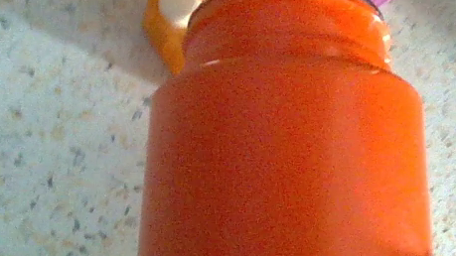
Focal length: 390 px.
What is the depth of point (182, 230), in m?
0.054
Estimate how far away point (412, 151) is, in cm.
6.3
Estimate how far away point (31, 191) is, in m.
0.106
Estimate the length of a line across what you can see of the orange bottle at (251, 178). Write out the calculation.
Actual size ≈ 4.7 cm
Endpoints: (145, 178), (427, 178)
Apparent size = 427 - 145 = 282 px
